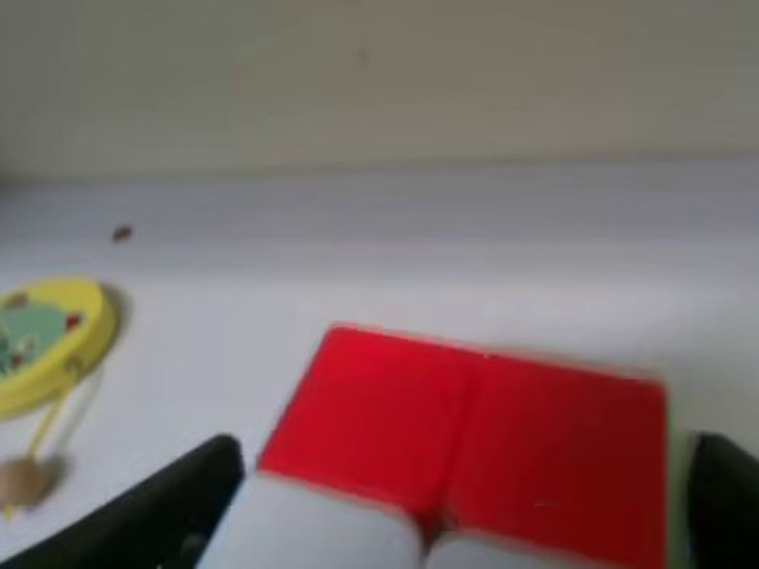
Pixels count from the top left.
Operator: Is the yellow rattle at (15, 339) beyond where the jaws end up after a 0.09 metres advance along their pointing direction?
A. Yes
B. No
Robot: B. No
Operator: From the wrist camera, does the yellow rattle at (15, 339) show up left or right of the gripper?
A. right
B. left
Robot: B. left
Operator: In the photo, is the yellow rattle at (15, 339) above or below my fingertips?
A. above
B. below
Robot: A. above
